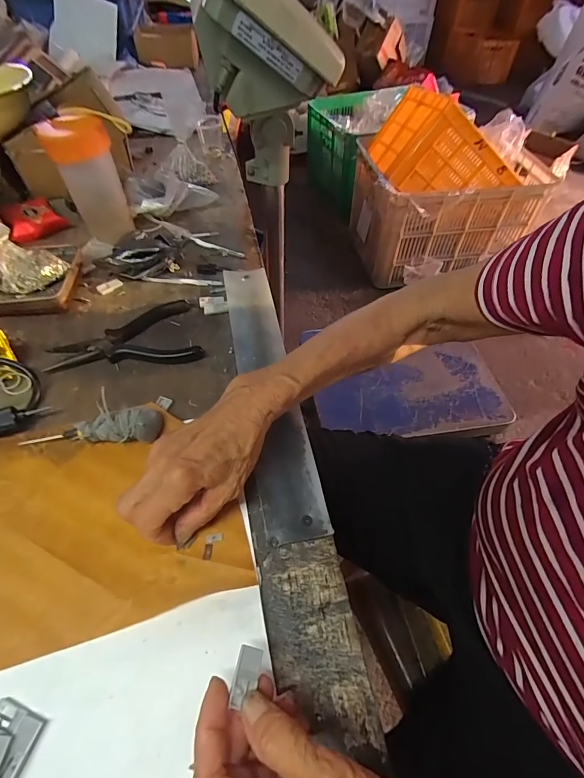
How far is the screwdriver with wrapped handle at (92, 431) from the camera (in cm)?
33.8
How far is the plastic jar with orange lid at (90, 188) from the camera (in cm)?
49.4
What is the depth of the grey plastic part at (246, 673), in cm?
21.1
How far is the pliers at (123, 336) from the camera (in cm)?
41.7
